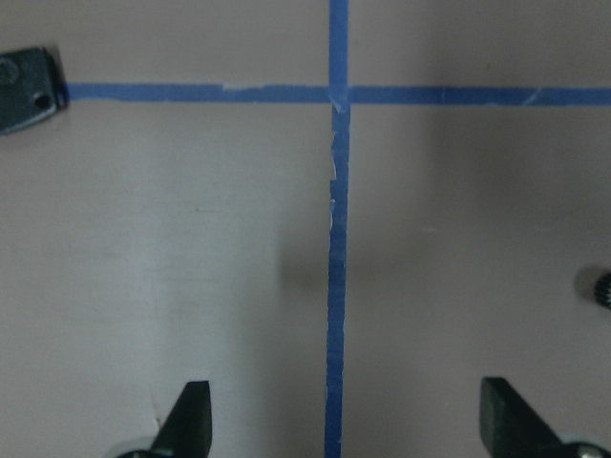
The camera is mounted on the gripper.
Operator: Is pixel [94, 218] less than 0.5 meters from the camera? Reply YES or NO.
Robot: YES.
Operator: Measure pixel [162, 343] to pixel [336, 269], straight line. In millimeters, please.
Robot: 110 millimeters.
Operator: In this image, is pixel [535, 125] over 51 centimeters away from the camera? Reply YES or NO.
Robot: NO.
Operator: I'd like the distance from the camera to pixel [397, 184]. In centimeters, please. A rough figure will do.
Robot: 24 centimeters.
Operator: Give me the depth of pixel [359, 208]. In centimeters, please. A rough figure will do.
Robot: 25 centimeters.
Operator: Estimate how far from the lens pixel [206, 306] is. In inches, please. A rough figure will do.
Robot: 10 inches.
